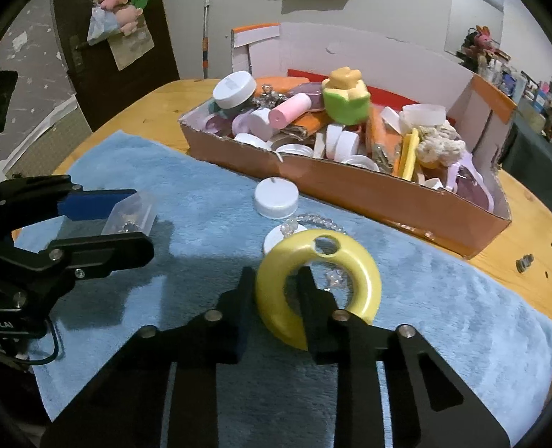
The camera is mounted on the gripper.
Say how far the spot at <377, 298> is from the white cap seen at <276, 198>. roughly 9.1 centimeters
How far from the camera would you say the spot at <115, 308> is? roughly 11.6 centimeters
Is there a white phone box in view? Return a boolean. false
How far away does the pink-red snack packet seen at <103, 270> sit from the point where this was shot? I can't tell, because I don't see any pink-red snack packet.
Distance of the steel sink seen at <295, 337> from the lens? I don't see the steel sink anywhere in the frame.
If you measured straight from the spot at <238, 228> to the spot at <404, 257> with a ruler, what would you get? roughly 11.7 centimeters
